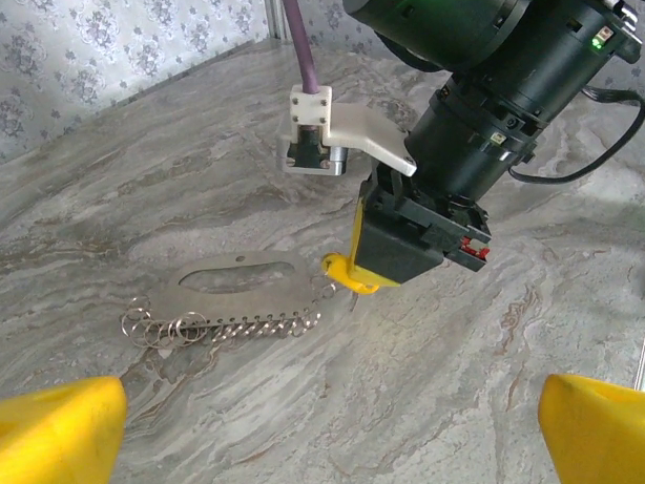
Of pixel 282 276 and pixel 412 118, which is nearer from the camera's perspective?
pixel 282 276

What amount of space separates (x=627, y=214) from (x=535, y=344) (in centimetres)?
19.2

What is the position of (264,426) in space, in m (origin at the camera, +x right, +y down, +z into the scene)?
(-0.038, 0.120, 0.266)

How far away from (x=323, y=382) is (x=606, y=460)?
227 mm

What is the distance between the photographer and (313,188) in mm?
449

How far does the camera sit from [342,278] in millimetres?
302

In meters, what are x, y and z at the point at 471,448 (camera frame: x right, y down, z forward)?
(0.090, 0.126, 0.247)

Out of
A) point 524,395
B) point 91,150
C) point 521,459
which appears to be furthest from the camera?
point 91,150

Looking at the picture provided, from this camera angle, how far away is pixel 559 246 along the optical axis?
1.190 feet

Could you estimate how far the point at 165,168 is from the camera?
19.64 inches

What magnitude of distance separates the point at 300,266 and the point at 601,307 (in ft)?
0.80

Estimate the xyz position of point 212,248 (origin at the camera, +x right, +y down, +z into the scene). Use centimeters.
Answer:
(-10.4, 0.6, 39.1)

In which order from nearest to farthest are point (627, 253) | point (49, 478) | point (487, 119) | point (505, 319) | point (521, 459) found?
1. point (49, 478)
2. point (487, 119)
3. point (521, 459)
4. point (505, 319)
5. point (627, 253)

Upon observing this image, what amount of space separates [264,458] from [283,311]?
0.367 feet

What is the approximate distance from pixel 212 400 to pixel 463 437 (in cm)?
16.6

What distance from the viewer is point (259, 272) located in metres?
0.36

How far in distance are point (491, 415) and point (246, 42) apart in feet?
2.69

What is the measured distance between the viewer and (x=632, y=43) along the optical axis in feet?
0.60

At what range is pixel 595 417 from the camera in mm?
75

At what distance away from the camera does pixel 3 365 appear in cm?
31.3

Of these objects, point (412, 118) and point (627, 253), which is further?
point (412, 118)

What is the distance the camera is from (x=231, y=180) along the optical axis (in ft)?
1.55

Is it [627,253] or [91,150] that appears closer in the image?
[627,253]
